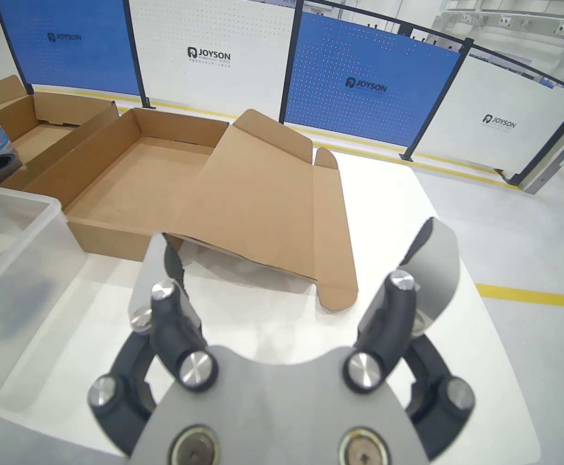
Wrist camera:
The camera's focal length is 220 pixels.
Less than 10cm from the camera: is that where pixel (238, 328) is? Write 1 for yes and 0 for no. 0
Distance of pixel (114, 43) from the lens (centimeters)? 188.1
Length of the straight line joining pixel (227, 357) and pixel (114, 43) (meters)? 3.040
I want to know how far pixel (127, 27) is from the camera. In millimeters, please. 1786
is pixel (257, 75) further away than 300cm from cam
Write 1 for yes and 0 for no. 0
